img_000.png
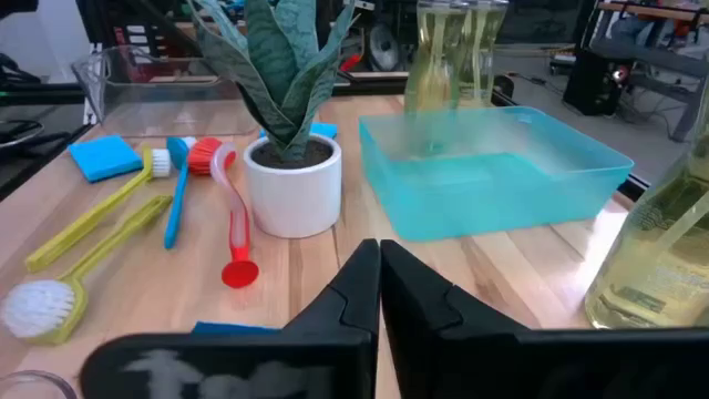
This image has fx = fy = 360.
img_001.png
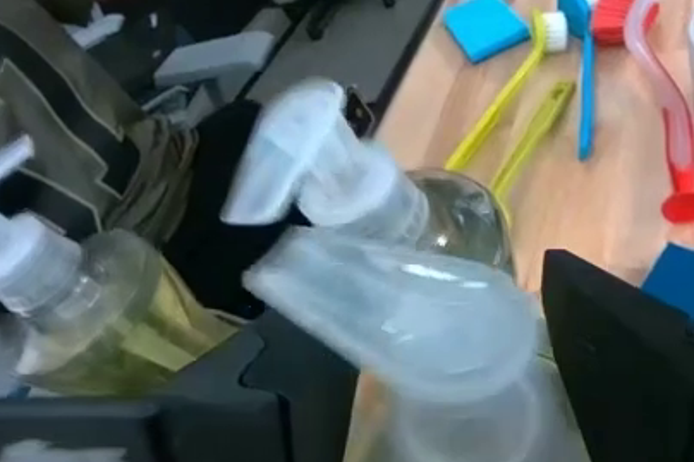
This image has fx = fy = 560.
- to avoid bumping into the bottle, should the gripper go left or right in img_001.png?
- right
